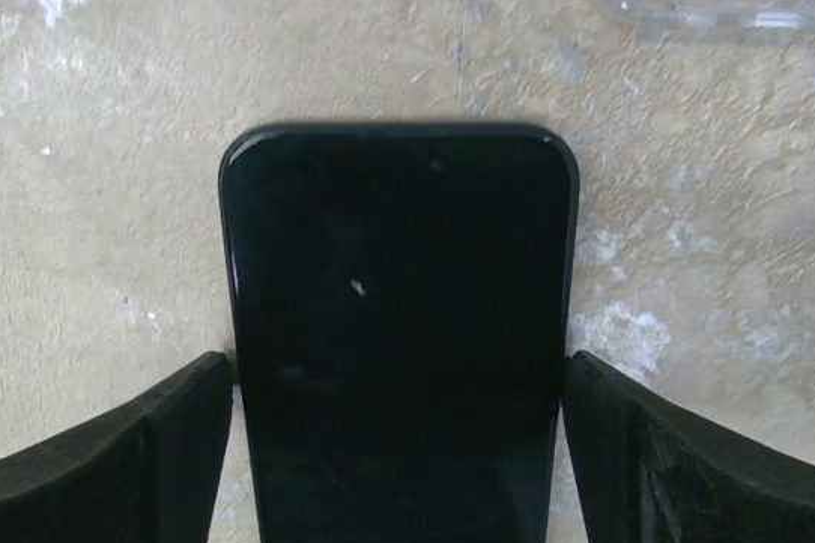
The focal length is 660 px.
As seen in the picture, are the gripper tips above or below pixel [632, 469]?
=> above
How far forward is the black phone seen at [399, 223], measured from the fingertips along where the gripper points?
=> 0.015m
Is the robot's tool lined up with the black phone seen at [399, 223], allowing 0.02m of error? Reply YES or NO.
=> NO
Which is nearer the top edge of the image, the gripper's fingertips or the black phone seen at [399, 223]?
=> the black phone seen at [399, 223]
